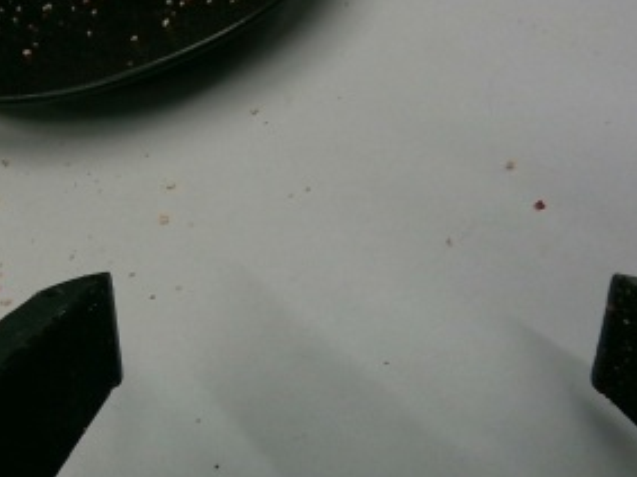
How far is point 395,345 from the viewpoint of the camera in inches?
4.55

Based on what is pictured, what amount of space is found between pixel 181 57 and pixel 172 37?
0.025 m

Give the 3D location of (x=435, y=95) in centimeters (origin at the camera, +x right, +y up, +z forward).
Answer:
(3.8, 4.6, 16.0)

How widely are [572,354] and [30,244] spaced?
0.509 feet

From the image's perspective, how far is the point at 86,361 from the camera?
7.8cm

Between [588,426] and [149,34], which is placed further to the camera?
[149,34]

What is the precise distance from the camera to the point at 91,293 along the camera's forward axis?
0.265 ft

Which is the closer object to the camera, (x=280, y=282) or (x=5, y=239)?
(x=280, y=282)

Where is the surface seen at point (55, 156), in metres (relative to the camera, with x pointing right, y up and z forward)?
(-0.094, 0.029, 0.173)

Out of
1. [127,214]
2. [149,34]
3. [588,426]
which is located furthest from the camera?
[149,34]

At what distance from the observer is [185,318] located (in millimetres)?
128

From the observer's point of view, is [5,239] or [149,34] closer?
[5,239]

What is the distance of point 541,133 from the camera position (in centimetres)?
14.5

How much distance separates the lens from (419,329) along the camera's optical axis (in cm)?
11.7

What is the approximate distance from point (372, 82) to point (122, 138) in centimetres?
9.0

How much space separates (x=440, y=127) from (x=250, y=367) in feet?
0.301

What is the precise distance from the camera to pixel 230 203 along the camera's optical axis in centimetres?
14.8

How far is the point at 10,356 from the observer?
0.062m

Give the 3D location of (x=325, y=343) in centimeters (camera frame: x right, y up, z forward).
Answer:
(0.2, -2.6, 11.9)

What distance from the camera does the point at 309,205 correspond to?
0.468 feet

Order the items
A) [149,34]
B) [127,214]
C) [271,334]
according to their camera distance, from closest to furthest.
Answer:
[271,334]
[127,214]
[149,34]

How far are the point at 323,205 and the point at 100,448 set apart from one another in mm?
84

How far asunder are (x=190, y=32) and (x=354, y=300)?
11.5cm
